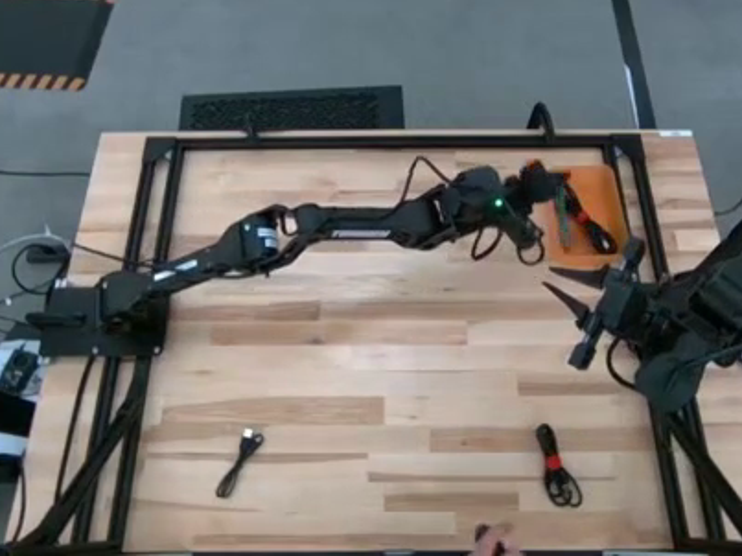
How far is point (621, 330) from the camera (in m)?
0.664
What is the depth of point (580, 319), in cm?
73.1
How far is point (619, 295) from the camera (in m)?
0.667
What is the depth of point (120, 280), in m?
0.915
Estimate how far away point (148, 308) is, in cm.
92.3
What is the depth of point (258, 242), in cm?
83.7
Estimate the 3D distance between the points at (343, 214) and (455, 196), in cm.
16.4
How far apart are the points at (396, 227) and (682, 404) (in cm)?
43.6
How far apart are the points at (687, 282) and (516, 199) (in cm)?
28.3
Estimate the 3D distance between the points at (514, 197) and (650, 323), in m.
0.298
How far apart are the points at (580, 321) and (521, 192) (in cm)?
25.3
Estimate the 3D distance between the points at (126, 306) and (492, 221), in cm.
58.0
